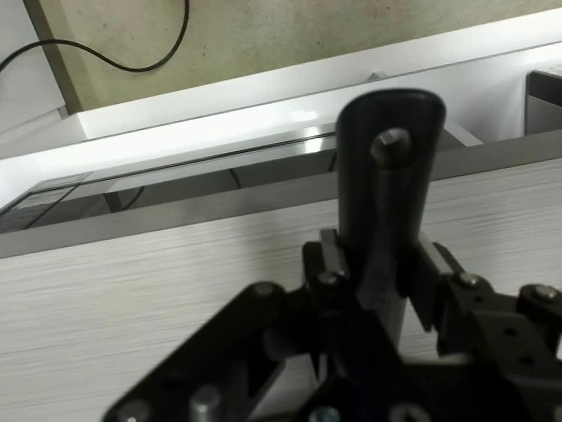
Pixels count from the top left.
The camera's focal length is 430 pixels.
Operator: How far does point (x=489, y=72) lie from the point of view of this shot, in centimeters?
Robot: I'd estimate 59.3 cm.
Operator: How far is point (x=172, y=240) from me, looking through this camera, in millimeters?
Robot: The depth is 237 mm.
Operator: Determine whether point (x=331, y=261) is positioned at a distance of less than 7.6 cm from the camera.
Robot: no
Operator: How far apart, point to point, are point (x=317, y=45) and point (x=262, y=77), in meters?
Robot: Around 0.185 m, point to point.
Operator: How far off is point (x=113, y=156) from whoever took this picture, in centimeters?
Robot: Roughly 68.0 cm from the viewpoint.
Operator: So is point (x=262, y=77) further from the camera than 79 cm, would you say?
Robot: yes
